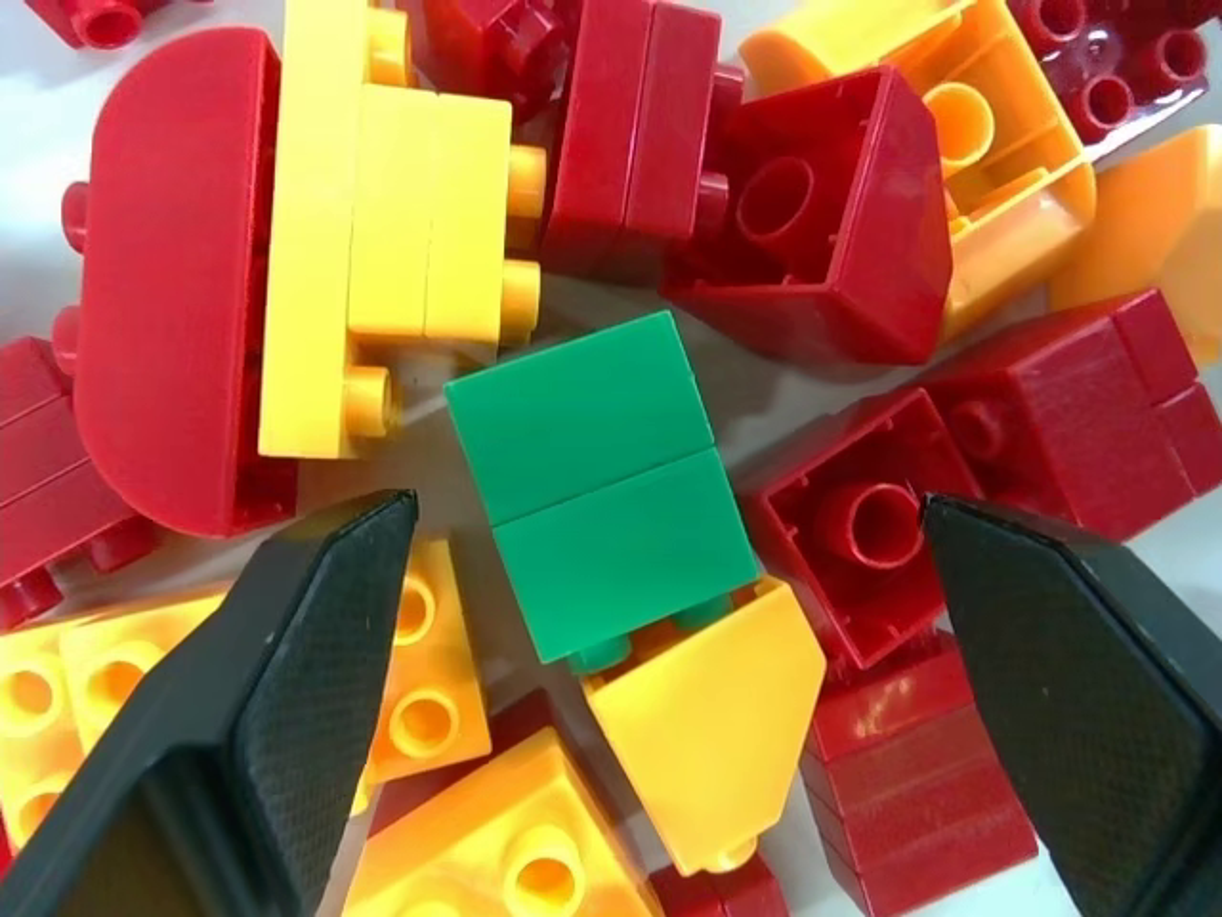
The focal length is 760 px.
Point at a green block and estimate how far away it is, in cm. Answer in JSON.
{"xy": [562, 421], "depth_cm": 9.5}
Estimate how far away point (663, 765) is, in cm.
9.9
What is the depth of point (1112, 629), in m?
0.067
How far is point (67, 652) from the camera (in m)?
0.095
